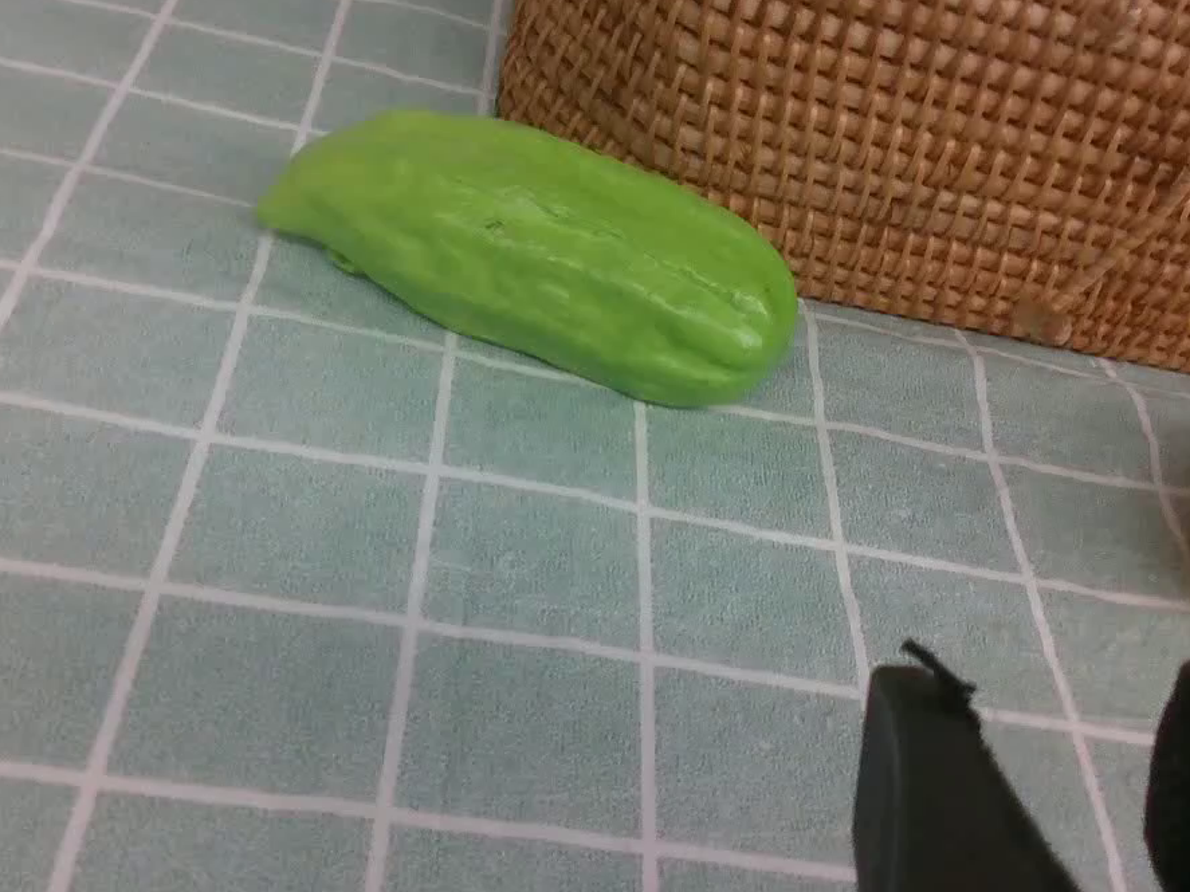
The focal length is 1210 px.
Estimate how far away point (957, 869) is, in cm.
8.4
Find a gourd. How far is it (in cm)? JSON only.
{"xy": [538, 252], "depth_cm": 27.9}
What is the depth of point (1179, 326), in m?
0.352
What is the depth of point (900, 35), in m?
0.286
